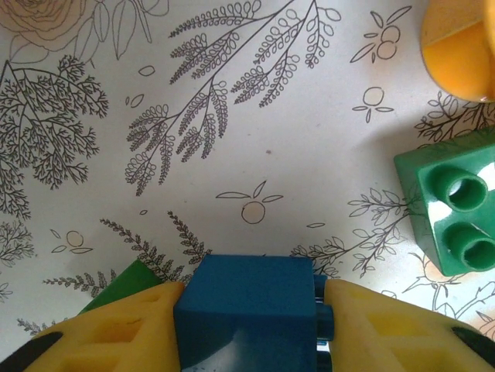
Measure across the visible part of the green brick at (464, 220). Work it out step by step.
Physical size ≈ 3.5 cm
Opposite edges: (443, 142), (479, 271)
Apparent size = √((479 - 443)² + (271 - 142)²) = 134 px
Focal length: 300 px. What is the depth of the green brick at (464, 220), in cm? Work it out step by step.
Depth = focal length × physical size / apparent size = 300 × 3.5 / 134 = 7.8 cm
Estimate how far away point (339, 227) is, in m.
0.100
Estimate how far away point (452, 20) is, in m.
0.067
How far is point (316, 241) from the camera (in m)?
0.103
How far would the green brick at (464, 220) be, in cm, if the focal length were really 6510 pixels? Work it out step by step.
Depth = focal length × physical size / apparent size = 6510 × 3.5 / 134 = 170.0 cm
